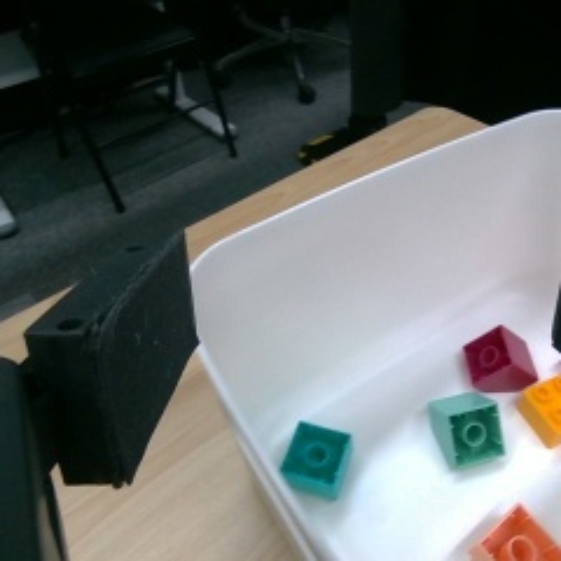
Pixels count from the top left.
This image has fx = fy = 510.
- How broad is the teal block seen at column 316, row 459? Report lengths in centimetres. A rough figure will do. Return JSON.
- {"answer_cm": 3}
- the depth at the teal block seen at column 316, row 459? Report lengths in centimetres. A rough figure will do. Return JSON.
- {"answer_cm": 28}
